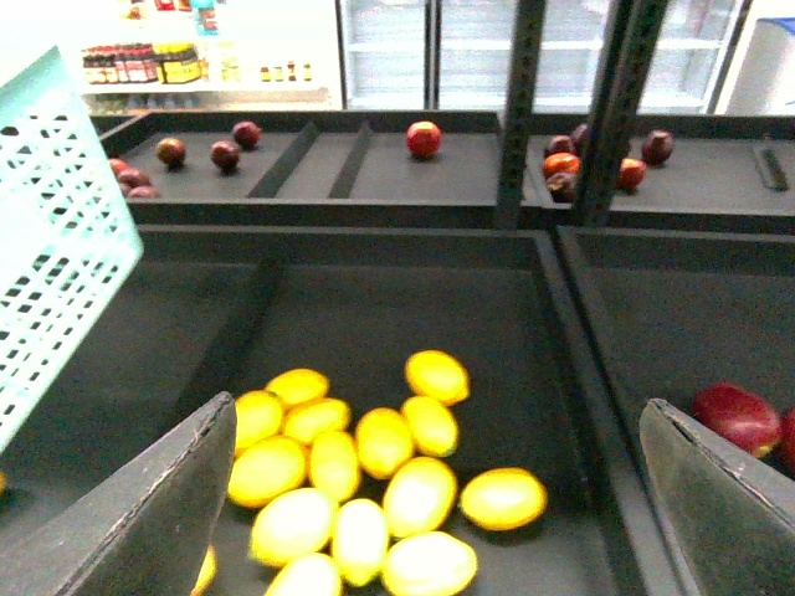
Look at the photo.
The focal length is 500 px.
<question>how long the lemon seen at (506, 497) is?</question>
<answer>0.090 m</answer>
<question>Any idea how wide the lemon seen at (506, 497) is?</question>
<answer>0.058 m</answer>
